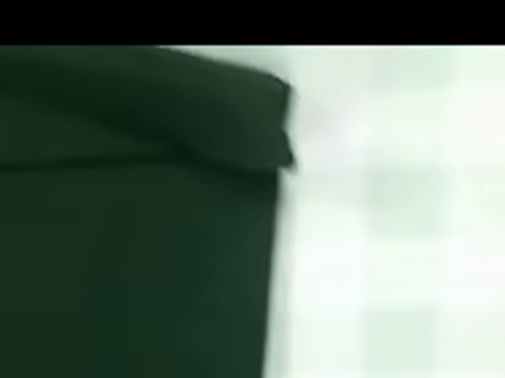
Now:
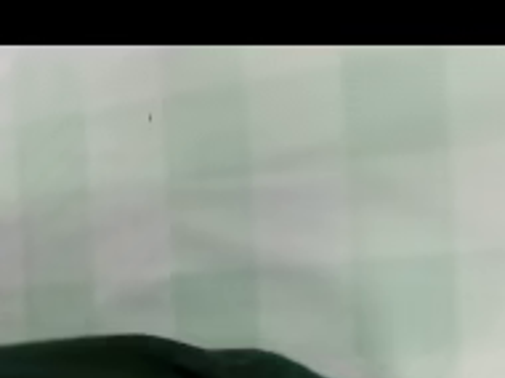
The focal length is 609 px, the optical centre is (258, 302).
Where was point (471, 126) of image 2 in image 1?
out of view
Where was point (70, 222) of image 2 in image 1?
out of view
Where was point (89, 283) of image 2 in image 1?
out of view
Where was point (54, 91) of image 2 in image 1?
out of view
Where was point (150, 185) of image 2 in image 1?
out of view
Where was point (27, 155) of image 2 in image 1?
out of view
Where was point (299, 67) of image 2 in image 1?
out of view
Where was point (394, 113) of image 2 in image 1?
out of view
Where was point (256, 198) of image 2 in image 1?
out of view
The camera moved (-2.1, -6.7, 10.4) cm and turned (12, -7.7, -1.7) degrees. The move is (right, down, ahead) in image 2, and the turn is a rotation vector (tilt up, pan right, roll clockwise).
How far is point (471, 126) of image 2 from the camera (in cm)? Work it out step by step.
Same point in image 1: out of view, so can't triangulate
Depth ~ 22.4 cm
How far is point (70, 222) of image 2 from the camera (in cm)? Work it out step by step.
Same point in image 1: out of view, so can't triangulate
Depth ~ 28.0 cm
